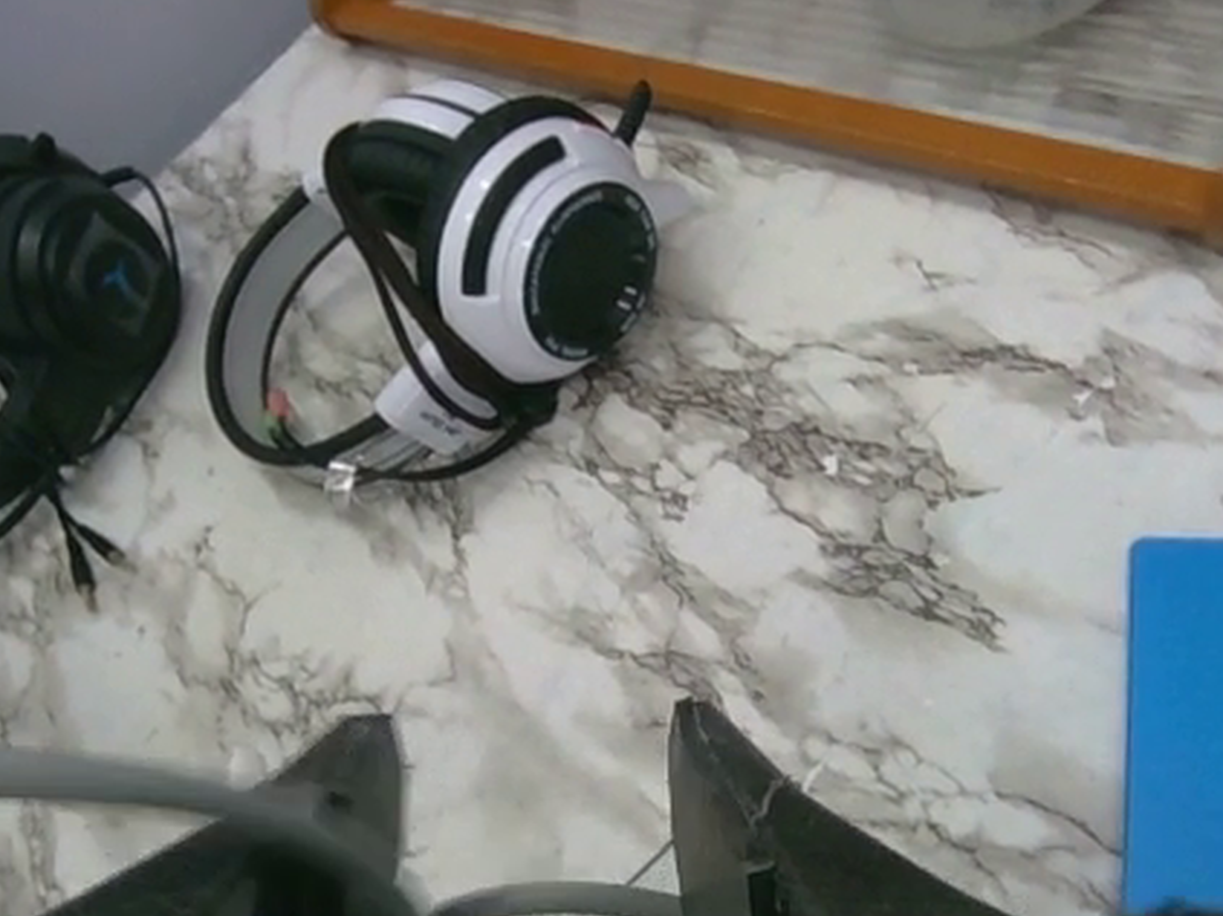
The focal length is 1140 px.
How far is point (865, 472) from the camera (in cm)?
40.1
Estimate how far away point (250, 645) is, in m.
0.472
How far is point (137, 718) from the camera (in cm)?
47.9
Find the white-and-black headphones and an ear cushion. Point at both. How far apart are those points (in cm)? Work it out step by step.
White-and-black headphones: at (524, 212), depth ≈ 39.3 cm
Ear cushion: at (492, 125), depth ≈ 40.4 cm
Offset across the image ≈ 3.7 cm
Depth offset = 40.4 - 39.3 = 1.1 cm
Total distance = √(offset across the image² + depth offset²) = √(3.7² + 1.1²) = 3.9 cm
